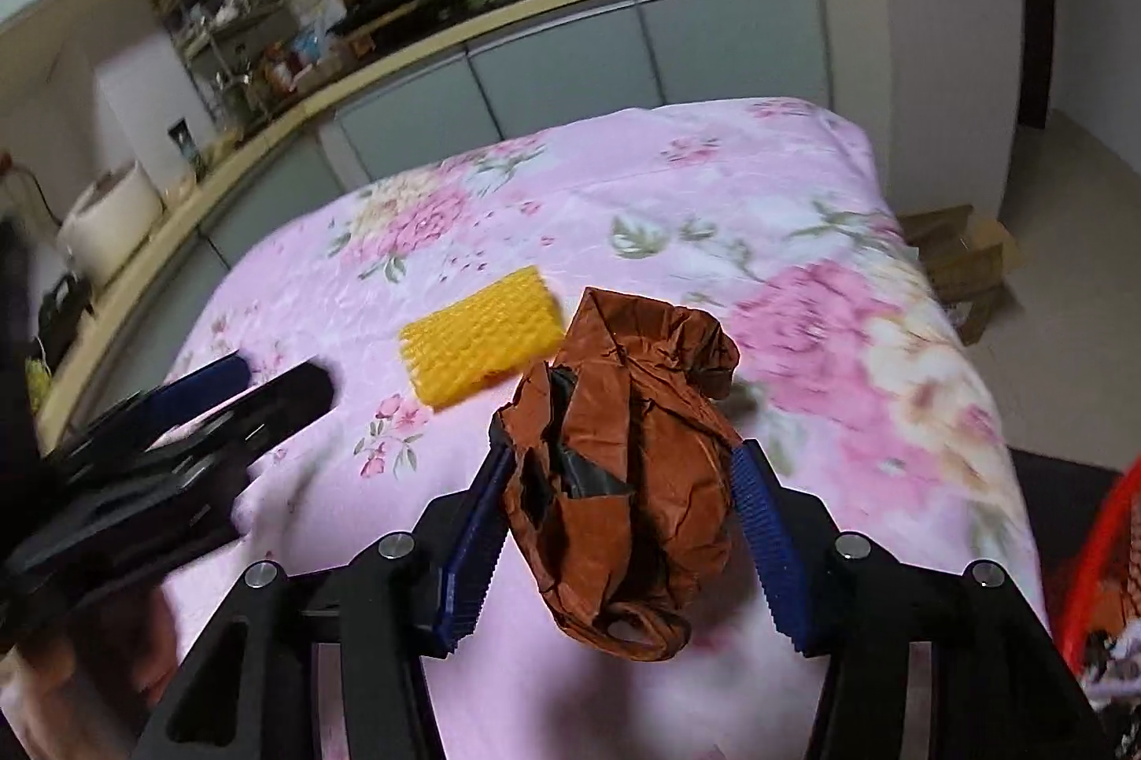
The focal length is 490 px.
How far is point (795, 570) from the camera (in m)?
0.07
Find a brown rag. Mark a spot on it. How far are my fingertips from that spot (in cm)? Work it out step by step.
Where the fingertips would meet: pixel (629, 469), depth ≈ 12.9 cm
Brown rag: pixel (618, 492), depth ≈ 9.9 cm
Forward = object depth − fingertip depth = 9.9 − 12.9 = -3.0 cm
Right of the fingertips ≈ -0.2 cm
Down from the fingertips ≈ -0.4 cm
Distance = √(forward² + right² + down²) = √((-3.0)² + (-0.2)² + (-0.4)²) = 3.0 cm
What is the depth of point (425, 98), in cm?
90.4
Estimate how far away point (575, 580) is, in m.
0.09
